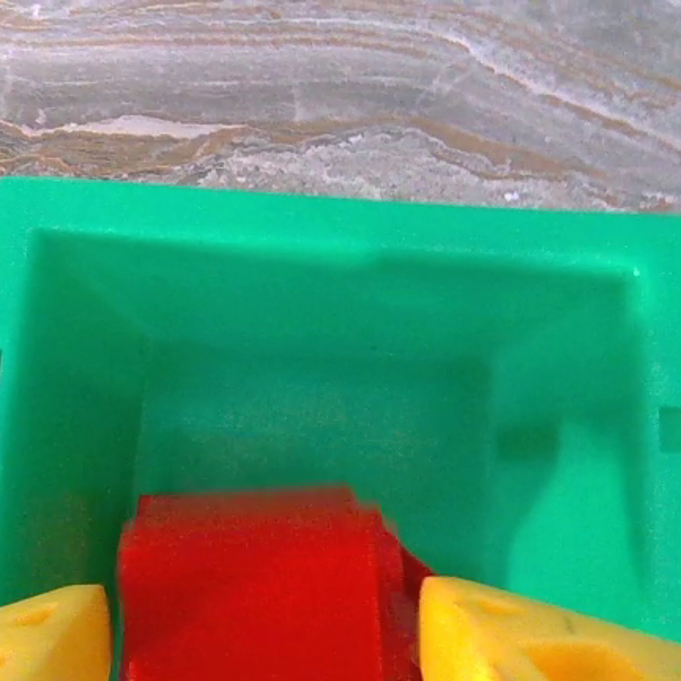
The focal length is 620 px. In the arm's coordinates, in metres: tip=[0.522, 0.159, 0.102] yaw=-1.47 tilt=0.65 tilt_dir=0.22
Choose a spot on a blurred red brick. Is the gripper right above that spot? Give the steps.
Blurred red brick: pixel (248, 615)
Where the gripper would land: (264, 612)
Offset right in the picture ≈ -0.002 m
Offset up in the picture ≈ 0.000 m
Picture right, in the arm's axes = (cos(yaw), sin(yaw)) = (cos(-1.47), sin(-1.47)) = (0.101, -0.995)
Picture up, in the arm's axes = (-sin(yaw), cos(yaw)) = (0.995, 0.101)
Move = offset right × picture right + offset up × picture up = -0.002 × (0.101, -0.995) + 0.000 × (0.995, 0.101) = (0.000, 0.002) m
New position = tip + move = (0.522, 0.159) + (0.000, 0.002) = (0.522, 0.161) m
Length of the move = √(0.000² + 0.002²) = 0.002 m
Lined up (within 0.02 m)? 0.002 < 0.02, so yes
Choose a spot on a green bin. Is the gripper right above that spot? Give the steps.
Green bin: pixel (224, 268)
Where the gripper would land: (264, 612)
Offset right in the picture ≈ -0.007 m
Offset up in the picture ≈ 0.061 m
Picture right, in the arm's axes = (cos(yaw), sin(yaw)) = (cos(-1.47), sin(-1.47)) = (0.101, -0.995)
Picture up, in the arm's axes = (-sin(yaw), cos(yaw)) = (0.995, 0.101)
Move = offset right × picture right + offset up × picture up = -0.007 × (0.101, -0.995) + 0.061 × (0.995, 0.101) = (0.060, 0.013) m
New position = tip + move = (0.522, 0.159) + (0.060, 0.013) = (0.582, 0.172) m
Length of the move = √(0.060² + 0.013²) = 0.061 m
Lined up (within 0.02 m)? 0.061 ≥ 0.02, so no
